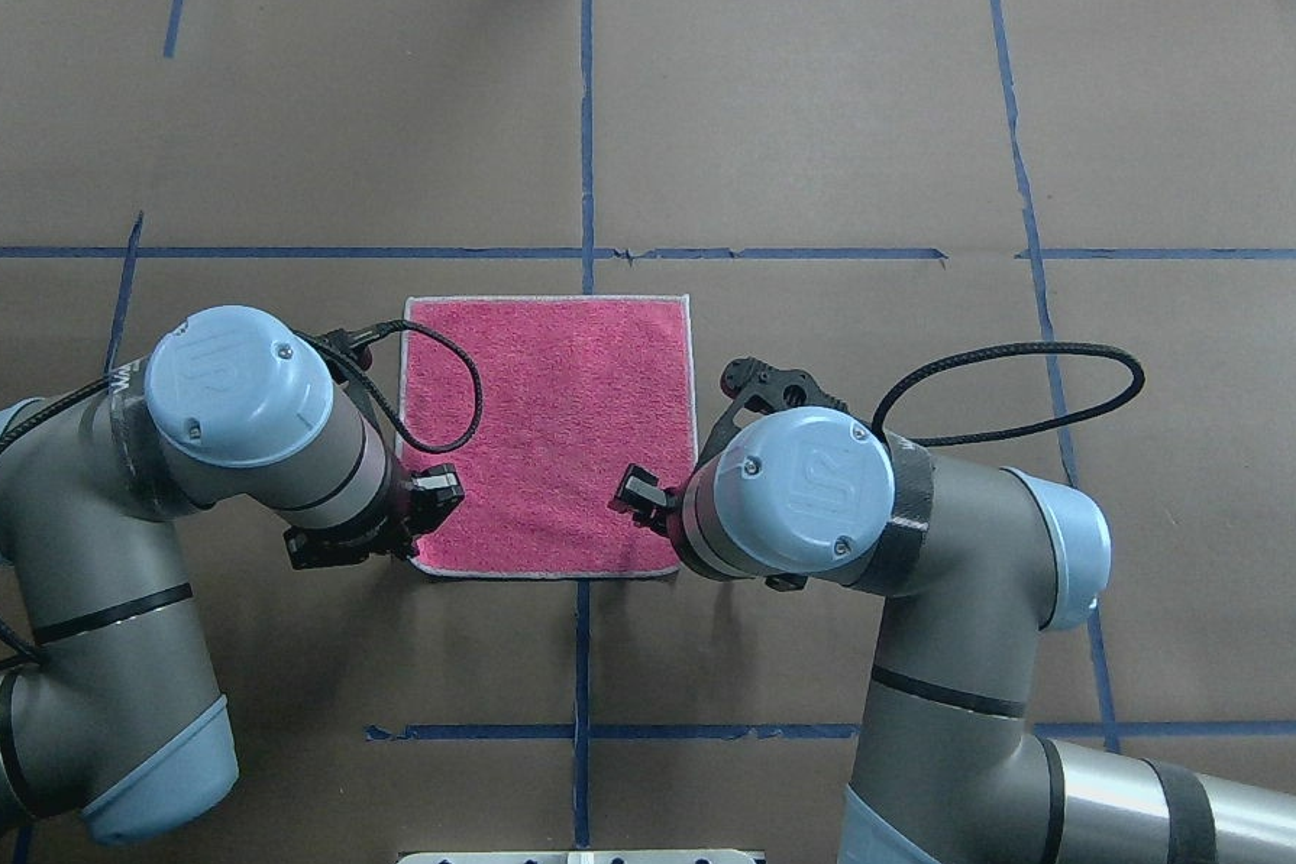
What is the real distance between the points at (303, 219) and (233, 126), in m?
0.125
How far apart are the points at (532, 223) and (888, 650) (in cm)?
52.7
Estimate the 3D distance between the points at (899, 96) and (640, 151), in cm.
25.5
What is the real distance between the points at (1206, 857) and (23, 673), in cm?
56.1
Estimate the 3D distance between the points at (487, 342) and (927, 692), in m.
0.491
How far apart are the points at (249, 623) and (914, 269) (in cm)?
62.7
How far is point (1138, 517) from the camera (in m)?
0.819
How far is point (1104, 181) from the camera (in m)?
0.930
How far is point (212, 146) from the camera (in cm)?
93.2
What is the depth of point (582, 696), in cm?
76.6
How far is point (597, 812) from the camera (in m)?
0.734
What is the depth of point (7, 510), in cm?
48.5
